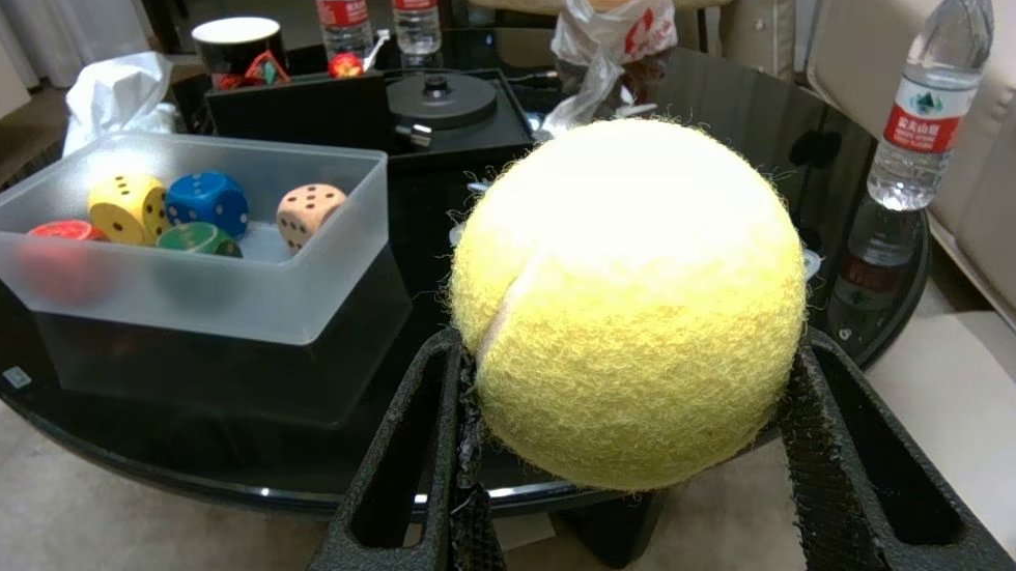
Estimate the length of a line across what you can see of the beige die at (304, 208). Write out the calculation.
Actual size ≈ 5.5 cm
Edge pixels: (281, 234), (326, 184)
Apparent size = √((326 - 281)² + (234 - 184)²) = 67 px
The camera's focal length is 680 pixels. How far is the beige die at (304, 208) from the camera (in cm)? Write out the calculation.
Distance from the camera = focal length × actual size / apparent size = 680 × 5.5 / 67 = 55.8 cm
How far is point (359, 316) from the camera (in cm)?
51.8
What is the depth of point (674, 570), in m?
0.801
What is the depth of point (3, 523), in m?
0.858
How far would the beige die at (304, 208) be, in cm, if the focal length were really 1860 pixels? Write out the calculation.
Distance from the camera = focal length × actual size / apparent size = 1860 × 5.5 / 67 = 152.7 cm
